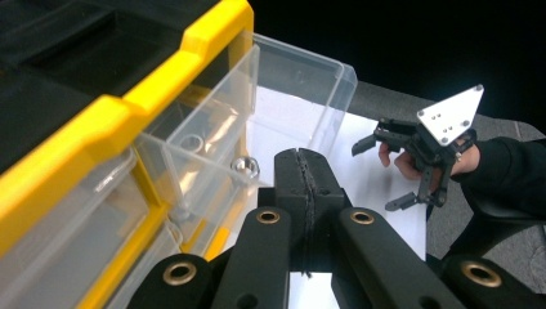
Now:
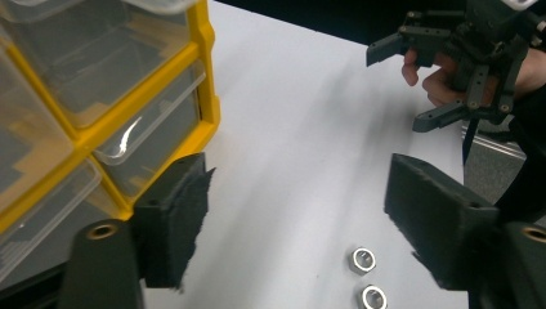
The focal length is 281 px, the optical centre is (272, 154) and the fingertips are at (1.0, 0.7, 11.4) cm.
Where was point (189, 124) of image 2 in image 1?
[231, 201]
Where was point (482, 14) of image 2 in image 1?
[427, 135]
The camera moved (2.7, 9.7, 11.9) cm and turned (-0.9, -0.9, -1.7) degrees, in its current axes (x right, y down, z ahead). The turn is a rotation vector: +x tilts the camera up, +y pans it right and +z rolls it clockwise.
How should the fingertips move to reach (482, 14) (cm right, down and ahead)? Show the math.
Same point in image 1: (427, 135)
Lens distortion: small
Corrected for the turn = (427, 135) rotated by (0.9, 0.9, 1.7) degrees = (434, 135)
Parallax in y = 135 - 14 = 121 px
Pixels from centre = 135 - 154 = -19 px
Depth = (focal length × move down - pixels from centre × move ahead) / parallax = (281 × 9.7 - (-19) × 11.9) / 121 = (2725.7 - (-226.1)) / 121 = 2951.8 / 121 = 24.4 cm
Right of the camera ≈ 18.4 cm
Down from the camera ≈ -12.3 cm
From the fingertips = (right, down, depth) - fingertips = (18.4, -12.3, 24.4) - (1.0, 0.7, 11.4) = (17.4, -13.0, 13.0) cm
Between the fingers? no
